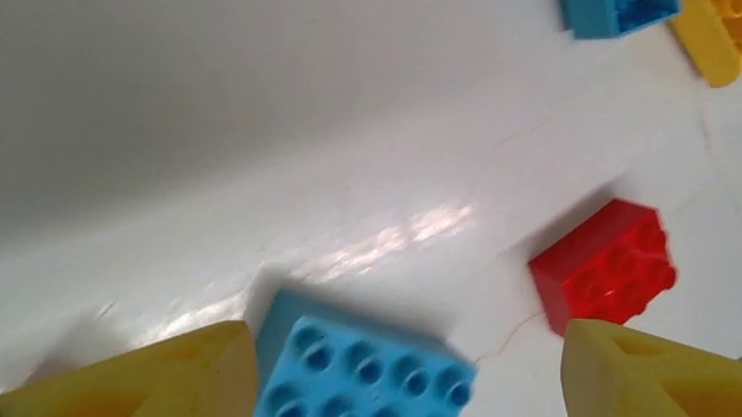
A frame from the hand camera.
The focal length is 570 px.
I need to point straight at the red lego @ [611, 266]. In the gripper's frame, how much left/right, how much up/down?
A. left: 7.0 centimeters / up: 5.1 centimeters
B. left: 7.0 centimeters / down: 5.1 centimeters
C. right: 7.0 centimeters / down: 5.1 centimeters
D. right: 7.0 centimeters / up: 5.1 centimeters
C.
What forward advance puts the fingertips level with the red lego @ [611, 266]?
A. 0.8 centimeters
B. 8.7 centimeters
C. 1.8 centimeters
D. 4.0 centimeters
B.
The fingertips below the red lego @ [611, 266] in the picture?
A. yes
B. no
A.
